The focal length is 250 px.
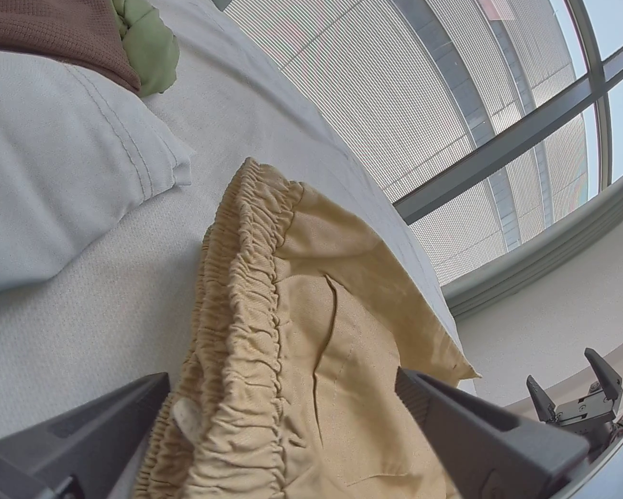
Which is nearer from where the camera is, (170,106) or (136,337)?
(136,337)

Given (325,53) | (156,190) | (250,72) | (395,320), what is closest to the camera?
(156,190)

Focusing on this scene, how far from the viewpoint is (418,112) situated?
1.103 m

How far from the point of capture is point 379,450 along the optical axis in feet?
0.429

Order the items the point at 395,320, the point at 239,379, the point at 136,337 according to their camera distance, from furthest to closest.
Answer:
the point at 395,320 → the point at 136,337 → the point at 239,379

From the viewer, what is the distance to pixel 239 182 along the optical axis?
4.08 inches

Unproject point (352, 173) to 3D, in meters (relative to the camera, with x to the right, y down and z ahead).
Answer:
(0.115, -0.209, 0.670)

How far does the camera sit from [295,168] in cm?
31.1

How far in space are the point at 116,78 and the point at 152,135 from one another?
4.6 centimetres

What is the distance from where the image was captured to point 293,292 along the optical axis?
11.8cm

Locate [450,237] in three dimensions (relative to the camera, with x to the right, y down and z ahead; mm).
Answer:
(895, -75, 1502)

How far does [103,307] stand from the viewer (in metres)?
0.075

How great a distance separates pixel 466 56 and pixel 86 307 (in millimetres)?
1462

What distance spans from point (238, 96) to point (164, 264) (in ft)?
0.922

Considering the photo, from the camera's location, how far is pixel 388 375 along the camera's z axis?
16.8 cm

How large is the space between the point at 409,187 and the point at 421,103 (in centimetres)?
46.6

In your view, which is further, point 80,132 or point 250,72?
point 250,72

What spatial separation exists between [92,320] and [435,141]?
4.861 ft

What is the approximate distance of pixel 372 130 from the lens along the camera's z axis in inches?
45.51

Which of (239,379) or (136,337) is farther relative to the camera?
(136,337)

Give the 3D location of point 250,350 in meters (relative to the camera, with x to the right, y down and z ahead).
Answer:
(-0.017, 0.029, 0.067)

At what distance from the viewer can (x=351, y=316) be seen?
14.6cm

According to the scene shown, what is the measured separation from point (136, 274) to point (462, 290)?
1936mm
